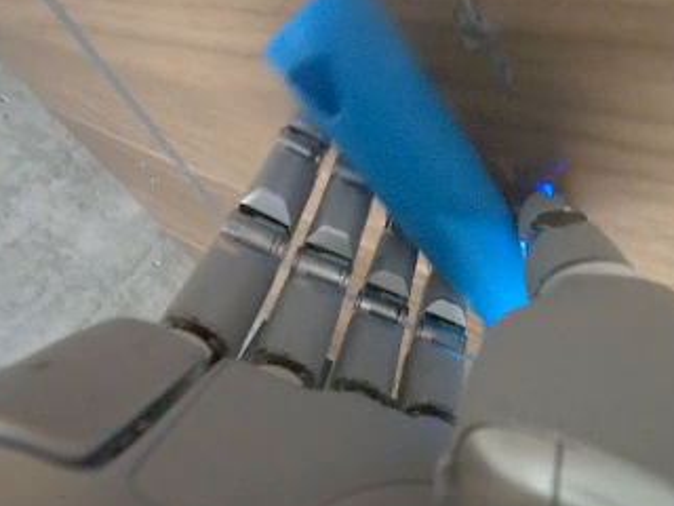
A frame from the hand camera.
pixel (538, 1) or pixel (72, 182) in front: Pixel (538, 1).
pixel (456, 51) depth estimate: 12.9 centimetres.
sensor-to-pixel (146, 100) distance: 31.1 centimetres.
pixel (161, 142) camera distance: 35.7 centimetres.
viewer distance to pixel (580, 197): 13.6 centimetres.
